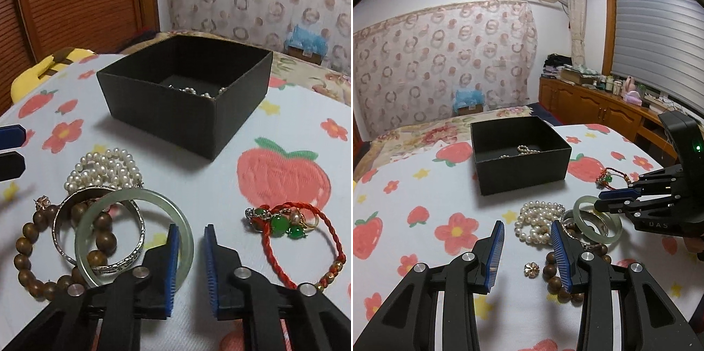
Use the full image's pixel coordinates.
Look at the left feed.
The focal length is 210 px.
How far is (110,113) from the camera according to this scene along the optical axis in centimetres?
22.9

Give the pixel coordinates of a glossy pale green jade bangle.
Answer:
(138,195)

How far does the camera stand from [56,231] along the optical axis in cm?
12.3

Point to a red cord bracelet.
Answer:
[329,233]

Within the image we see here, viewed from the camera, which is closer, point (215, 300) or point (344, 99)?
point (215, 300)

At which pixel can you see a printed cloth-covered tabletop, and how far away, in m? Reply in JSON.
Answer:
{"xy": [348, 168], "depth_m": 0.145}

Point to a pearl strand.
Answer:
(105,168)

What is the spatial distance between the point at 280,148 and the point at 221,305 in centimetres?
14.7

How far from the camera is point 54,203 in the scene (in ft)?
0.522

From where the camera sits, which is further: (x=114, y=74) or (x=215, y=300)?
(x=114, y=74)

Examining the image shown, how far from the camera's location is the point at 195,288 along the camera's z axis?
0.110m

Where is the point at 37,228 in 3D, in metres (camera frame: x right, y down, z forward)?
(-0.111, 0.041, 0.140)

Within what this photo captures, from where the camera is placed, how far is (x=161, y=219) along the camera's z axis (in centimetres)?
14.0

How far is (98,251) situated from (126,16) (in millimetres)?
1330

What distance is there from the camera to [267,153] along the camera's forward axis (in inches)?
6.51

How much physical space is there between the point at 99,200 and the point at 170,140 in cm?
8.3

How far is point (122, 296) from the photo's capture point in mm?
63

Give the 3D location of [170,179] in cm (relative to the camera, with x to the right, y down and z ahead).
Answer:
(-0.3, 0.3, 16.0)

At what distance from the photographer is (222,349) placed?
0.085 metres

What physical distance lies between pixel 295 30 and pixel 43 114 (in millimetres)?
2014

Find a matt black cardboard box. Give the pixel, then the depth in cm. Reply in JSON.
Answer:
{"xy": [186, 99], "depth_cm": 13.4}

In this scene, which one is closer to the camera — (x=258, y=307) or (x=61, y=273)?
(x=258, y=307)
